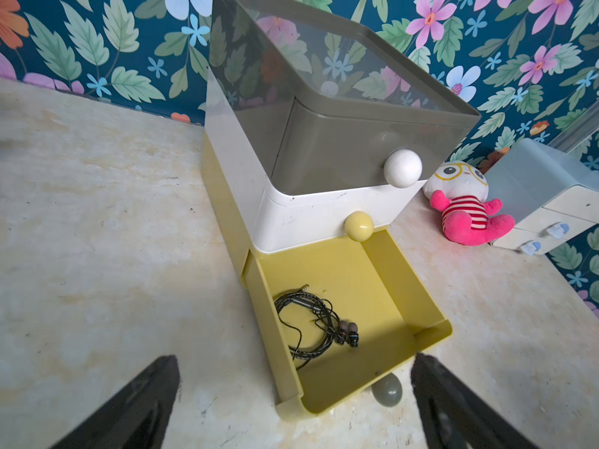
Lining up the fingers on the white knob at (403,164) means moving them 8 centimeters to the right and 4 centimeters up.
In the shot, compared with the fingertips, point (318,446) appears lower.
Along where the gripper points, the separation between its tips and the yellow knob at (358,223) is 16 centimeters.
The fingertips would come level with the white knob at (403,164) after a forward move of 13 centimeters.
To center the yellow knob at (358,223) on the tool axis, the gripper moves 6 centimeters to the right and 2 centimeters down.
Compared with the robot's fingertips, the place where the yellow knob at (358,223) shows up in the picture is higher.
